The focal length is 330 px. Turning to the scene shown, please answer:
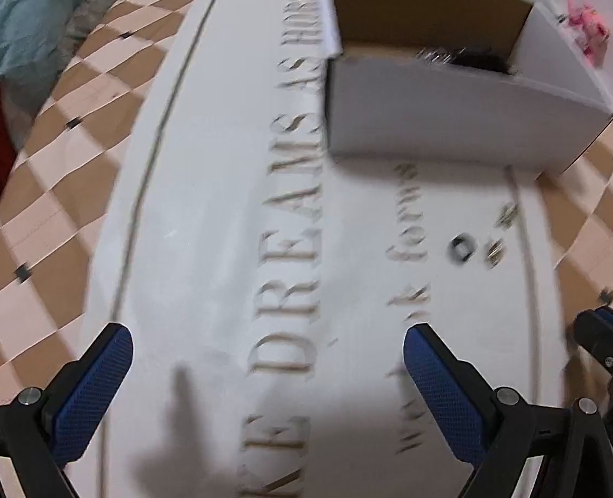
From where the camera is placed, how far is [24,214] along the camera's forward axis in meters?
0.168

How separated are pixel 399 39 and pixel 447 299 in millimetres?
196

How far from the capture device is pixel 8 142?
278mm

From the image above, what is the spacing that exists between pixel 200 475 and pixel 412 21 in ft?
1.034

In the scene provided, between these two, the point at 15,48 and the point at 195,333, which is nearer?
the point at 195,333

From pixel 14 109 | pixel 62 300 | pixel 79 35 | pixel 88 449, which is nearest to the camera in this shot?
pixel 88 449

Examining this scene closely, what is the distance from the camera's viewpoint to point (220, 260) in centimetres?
16.1

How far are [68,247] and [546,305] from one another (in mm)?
282

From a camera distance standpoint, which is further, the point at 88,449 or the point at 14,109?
the point at 14,109

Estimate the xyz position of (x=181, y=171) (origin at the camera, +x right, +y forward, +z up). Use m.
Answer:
(-0.072, 0.179, 0.045)

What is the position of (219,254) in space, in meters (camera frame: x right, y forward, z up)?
(-0.043, 0.162, -0.003)

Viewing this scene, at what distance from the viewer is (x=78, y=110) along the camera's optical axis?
201 millimetres

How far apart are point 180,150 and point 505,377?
225 millimetres

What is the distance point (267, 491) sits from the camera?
0.123m

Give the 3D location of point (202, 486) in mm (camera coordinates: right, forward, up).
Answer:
(-44, 122, -114)

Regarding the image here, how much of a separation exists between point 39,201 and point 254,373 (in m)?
0.184

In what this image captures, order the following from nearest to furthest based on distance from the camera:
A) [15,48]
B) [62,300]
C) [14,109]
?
[62,300], [15,48], [14,109]

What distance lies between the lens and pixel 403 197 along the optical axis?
0.175 meters

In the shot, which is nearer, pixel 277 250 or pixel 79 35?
pixel 277 250

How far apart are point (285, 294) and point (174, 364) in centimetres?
6.3

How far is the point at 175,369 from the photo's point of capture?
142 mm

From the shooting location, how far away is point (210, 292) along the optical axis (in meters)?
0.155

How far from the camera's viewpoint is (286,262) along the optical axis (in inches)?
6.36
